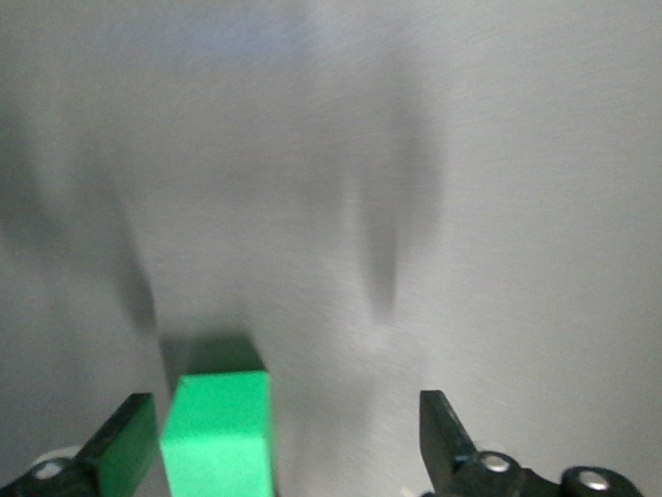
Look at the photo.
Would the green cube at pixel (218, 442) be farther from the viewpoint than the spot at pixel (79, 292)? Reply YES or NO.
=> NO
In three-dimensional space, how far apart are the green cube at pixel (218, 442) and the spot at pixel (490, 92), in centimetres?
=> 13.5 cm
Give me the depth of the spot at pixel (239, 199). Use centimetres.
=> 14.9 cm
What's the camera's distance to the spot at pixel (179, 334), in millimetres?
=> 164 mm
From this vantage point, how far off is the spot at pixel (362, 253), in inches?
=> 6.2 in
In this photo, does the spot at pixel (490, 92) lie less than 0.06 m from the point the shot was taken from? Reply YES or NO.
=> NO
